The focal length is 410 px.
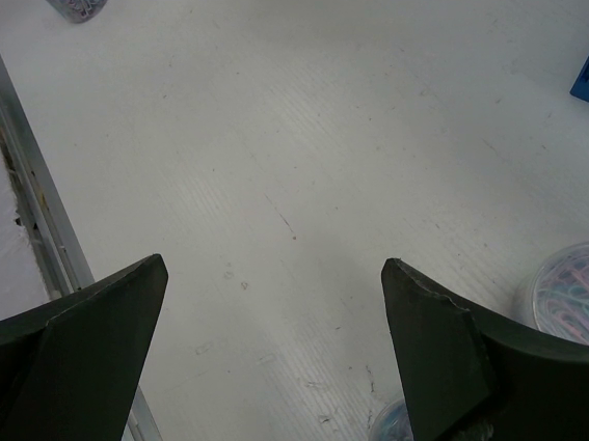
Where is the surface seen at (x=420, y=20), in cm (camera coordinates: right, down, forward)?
(9.1, -14.6, 29.6)

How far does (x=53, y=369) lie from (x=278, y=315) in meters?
0.196

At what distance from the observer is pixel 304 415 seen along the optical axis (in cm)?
24.6

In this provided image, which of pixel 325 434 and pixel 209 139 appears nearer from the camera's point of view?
pixel 325 434

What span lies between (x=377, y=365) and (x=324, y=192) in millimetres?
117

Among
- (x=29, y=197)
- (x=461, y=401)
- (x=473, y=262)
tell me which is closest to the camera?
(x=461, y=401)

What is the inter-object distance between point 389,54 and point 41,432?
29.8cm

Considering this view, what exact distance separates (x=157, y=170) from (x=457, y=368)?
11.92 inches

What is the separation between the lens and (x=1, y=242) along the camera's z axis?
0.375 meters

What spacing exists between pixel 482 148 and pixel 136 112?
0.289 m

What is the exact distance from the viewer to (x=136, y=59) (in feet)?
1.267

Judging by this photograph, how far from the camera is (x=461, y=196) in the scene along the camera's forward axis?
0.252 metres

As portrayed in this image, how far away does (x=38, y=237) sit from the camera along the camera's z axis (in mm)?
370

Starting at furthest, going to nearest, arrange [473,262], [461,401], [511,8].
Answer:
1. [511,8]
2. [473,262]
3. [461,401]

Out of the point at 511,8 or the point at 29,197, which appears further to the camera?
the point at 29,197

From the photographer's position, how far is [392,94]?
287 millimetres

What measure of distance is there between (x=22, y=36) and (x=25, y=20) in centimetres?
2.4

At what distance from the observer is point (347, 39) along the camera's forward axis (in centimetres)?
31.3

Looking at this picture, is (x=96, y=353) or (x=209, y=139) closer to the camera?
(x=96, y=353)

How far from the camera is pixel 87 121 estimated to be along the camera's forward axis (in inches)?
15.15

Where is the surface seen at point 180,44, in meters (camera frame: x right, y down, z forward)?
(-0.105, -0.163, 0.372)

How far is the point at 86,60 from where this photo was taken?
0.412 m

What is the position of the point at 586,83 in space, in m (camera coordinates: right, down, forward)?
(0.166, -0.078, 0.232)
